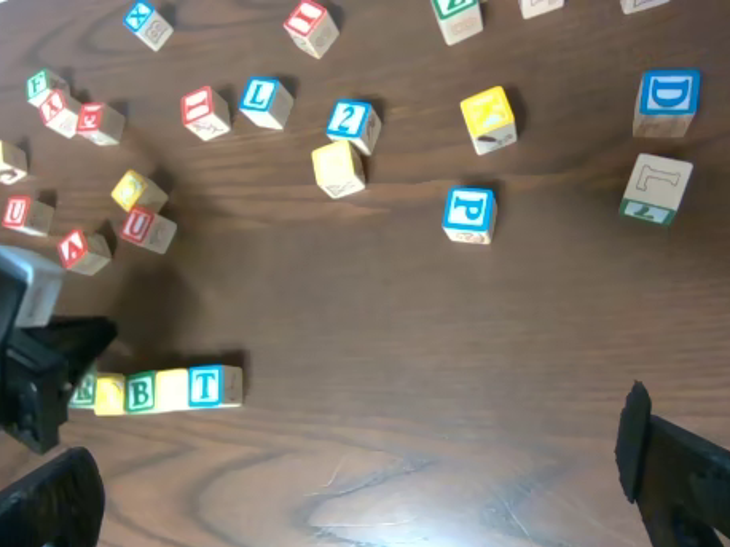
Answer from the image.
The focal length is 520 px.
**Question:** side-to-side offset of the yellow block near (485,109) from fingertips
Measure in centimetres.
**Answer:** 9.2 centimetres to the right

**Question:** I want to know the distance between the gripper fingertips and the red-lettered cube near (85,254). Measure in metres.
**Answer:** around 0.437 metres

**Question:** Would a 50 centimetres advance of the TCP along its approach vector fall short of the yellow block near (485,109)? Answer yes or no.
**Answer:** no

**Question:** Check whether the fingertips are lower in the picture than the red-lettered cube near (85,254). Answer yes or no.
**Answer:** yes

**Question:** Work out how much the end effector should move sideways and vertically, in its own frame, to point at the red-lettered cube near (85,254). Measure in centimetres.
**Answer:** 23.6 centimetres to the left, 9.4 centimetres down

